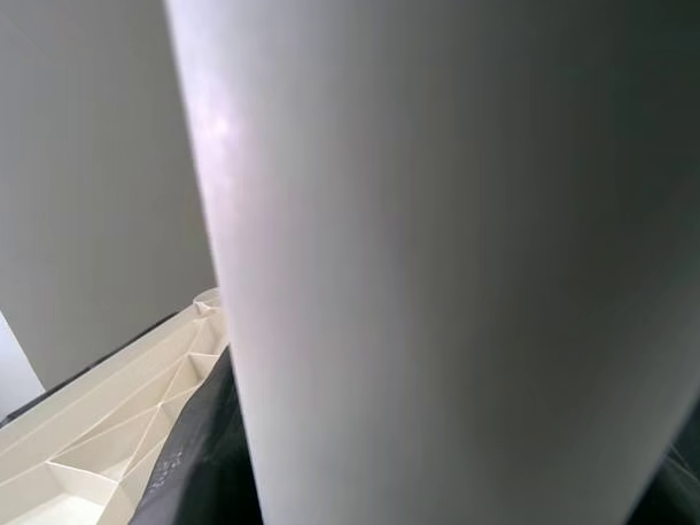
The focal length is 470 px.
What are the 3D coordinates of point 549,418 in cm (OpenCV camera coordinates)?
(2.2, 1.7, 5.0)

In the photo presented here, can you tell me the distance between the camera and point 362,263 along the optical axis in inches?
1.73

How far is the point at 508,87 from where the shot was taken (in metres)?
0.037

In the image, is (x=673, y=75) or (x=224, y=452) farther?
(x=224, y=452)

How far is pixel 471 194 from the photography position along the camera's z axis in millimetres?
40

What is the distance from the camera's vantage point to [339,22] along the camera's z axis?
0.037m

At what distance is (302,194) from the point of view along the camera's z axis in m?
0.043

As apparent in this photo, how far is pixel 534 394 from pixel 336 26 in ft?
0.132

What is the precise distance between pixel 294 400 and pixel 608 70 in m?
0.045

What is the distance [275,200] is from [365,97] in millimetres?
13

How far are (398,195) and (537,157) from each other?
1.2 centimetres

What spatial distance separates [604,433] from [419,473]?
0.022 m

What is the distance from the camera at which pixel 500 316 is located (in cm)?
4.4

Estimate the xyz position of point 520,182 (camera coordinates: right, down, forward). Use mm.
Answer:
(15, -7, 40)

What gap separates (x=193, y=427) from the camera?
62 mm

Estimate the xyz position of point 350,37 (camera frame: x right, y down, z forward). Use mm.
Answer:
(0, -18, 38)

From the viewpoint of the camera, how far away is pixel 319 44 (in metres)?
0.038

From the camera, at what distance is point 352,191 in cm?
4.2

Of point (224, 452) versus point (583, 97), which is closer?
point (583, 97)
